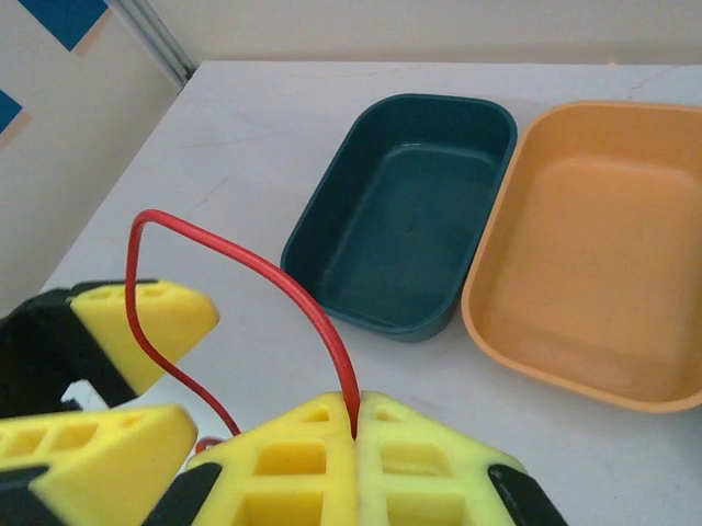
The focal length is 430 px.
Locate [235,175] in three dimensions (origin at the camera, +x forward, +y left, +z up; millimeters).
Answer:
(567, 150, 115)

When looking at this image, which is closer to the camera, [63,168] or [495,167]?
[495,167]

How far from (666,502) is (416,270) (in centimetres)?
24.6

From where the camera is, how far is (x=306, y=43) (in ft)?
2.024

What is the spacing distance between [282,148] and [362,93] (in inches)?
4.98

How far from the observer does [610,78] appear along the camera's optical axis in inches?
17.52

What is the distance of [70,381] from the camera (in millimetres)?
204

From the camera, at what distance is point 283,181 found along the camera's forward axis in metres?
0.533

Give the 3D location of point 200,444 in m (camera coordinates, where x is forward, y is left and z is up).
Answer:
(0.398, 0.138, -0.169)

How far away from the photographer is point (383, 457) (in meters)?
0.070

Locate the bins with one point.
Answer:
[406,219]

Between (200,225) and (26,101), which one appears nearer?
(200,225)

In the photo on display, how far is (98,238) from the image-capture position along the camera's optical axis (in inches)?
23.72

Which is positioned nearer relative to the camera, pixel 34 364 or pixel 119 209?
pixel 34 364

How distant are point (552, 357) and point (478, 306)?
0.069 meters

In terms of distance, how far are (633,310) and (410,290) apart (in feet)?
0.588

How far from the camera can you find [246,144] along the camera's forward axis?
59.0cm

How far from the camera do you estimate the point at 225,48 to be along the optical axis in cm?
69.4

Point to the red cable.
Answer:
(287, 287)
